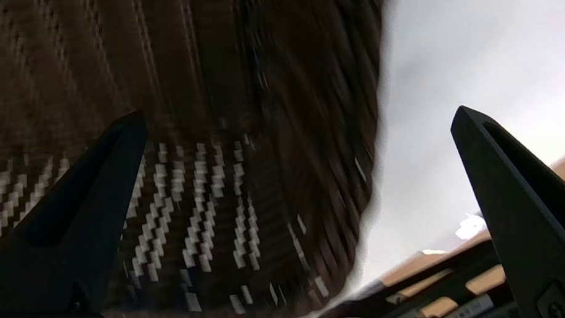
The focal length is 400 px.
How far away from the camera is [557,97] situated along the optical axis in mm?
231

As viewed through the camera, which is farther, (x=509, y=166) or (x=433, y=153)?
(x=433, y=153)

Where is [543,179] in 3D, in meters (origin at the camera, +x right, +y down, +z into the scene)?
(0.061, 0.005, 0.096)

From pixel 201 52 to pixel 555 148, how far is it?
8.56 inches

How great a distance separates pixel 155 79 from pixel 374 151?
12.1cm

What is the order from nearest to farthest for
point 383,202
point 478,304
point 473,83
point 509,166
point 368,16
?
point 509,166 < point 368,16 < point 473,83 < point 383,202 < point 478,304

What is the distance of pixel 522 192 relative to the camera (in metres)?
0.092

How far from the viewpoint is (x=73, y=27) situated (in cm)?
18.5

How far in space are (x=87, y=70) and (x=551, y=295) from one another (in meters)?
0.204

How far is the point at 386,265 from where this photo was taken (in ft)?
0.971

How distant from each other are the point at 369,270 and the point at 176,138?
6.76 inches

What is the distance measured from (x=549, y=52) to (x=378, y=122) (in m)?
0.145

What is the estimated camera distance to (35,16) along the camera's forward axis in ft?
0.595

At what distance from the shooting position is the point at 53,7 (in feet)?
0.589

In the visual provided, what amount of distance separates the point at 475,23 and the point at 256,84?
11.9cm

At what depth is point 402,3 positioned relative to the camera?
0.201m

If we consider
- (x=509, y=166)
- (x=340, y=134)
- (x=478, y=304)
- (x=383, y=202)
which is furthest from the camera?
(x=478, y=304)

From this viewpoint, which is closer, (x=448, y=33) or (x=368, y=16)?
(x=368, y=16)

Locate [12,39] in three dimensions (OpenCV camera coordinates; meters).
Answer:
(-0.134, -0.059, 0.186)

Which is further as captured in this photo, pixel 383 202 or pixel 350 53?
pixel 383 202

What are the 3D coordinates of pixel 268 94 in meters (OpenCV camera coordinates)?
(-0.008, -0.033, 0.204)

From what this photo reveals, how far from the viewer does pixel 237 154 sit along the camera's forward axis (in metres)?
0.226

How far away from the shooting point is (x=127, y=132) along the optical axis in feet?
0.358
